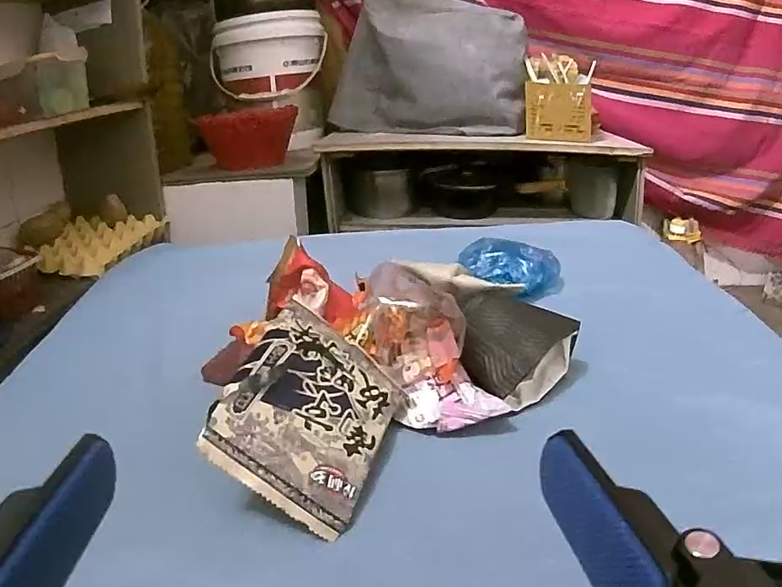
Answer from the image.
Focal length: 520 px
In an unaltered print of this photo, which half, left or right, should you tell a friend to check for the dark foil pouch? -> right
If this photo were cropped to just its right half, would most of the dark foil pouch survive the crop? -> yes
